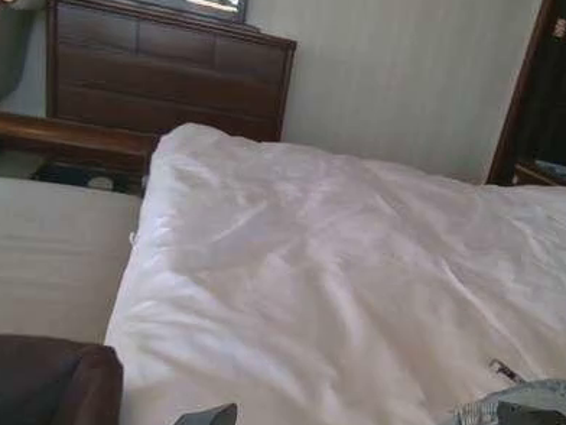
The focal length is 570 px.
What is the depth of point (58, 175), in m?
2.701
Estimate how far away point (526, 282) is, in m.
0.943
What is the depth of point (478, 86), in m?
3.645
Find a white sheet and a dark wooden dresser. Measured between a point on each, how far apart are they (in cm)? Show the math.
White sheet: pixel (341, 297), depth ≈ 72.6 cm
Dark wooden dresser: pixel (139, 67), depth ≈ 276.8 cm
Gap across the image ≈ 146.4 cm
Depth gap = 276.8 − 72.6 = 204.2 cm
Straight-line distance = √(gap across the image² + depth gap²) = √(146.4² + 204.2²) = 251.3 cm
